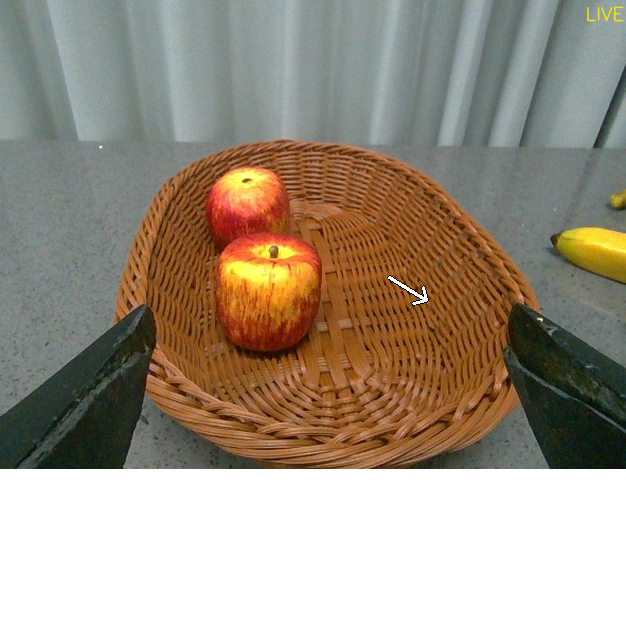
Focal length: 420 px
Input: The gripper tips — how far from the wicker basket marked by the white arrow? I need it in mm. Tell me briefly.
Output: Something like 234 millimeters.
